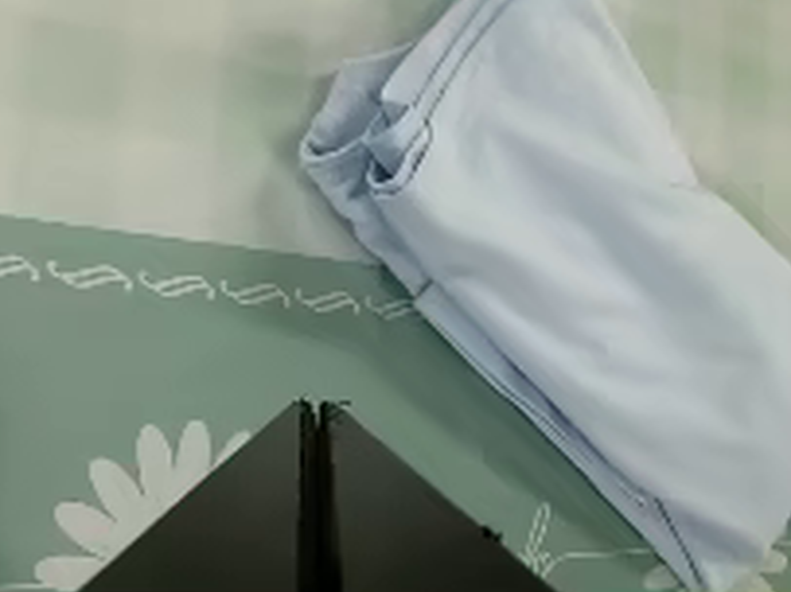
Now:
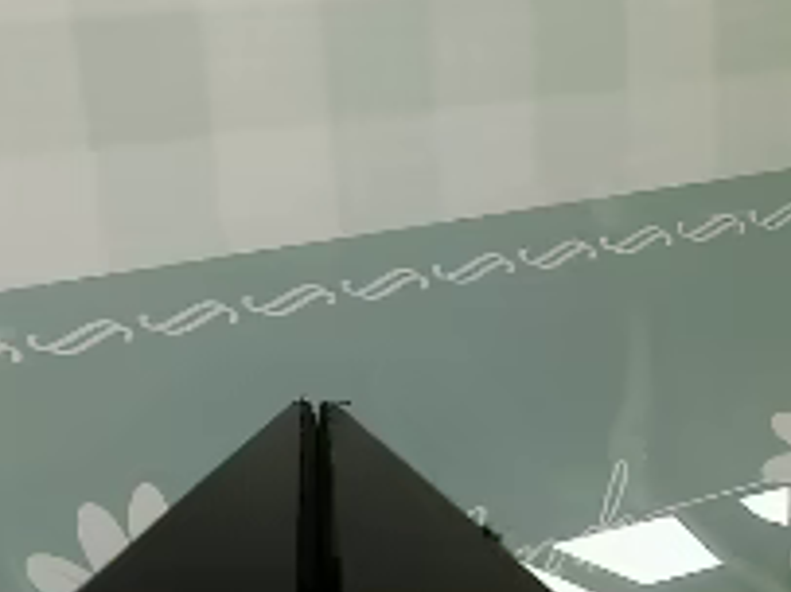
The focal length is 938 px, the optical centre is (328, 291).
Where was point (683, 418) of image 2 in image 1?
[593, 479]
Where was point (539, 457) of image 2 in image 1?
[488, 482]
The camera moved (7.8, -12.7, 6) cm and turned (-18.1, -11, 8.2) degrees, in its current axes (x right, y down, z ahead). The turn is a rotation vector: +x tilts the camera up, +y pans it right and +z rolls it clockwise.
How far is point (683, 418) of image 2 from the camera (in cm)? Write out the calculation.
Same point in image 1: (593, 479)
Lens distortion: small
Corrected for the turn = (593, 479) rotated by (18.1, 11, -8.2) degrees = (804, 126)
Disparity in y = 126 − 418 = -292 px
Pixels from centre = 126 − 291 = -165 px
Depth = (focal length × move down − pixels from centre × move ahead) / disparity = (938 × (-12.7) − (-165) × 6) / (-292) = (-11912.6 − (-990)) / (-292) = -10922.6 / (-292) = 37.4 cm
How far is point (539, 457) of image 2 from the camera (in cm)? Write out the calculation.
Same point in image 1: (488, 482)
Lens distortion: small
Corrected for the turn = (488, 482) rotated by (18.1, 11, -8.2) degrees = (686, 146)
Disparity in y = 146 − 457 = -311 px
Pixels from centre = 146 − 291 = -145 px
Depth = (focal length × move down − pixels from centre × move ahead) / disparity = (938 × (-12.7) − (-145) × 6) / (-311) = (-11912.6 − (-870)) / (-311) = -11042.6 / (-311) = 35.5 cm
